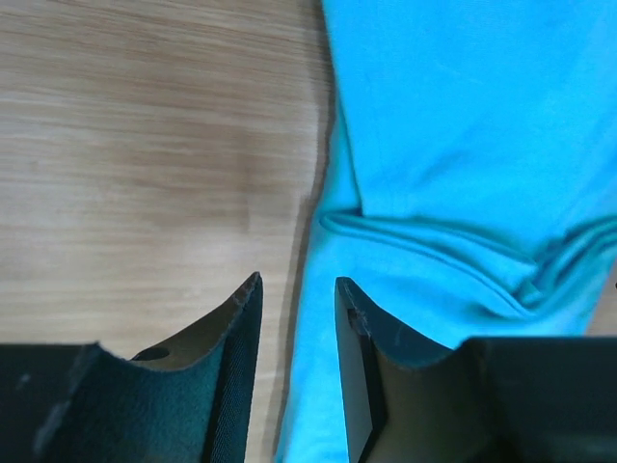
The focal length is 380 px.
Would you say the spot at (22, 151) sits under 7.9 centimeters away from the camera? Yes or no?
no
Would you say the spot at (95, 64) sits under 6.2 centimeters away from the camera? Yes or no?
no
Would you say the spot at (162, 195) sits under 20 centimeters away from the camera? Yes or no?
yes
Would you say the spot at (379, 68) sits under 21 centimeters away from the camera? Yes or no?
yes
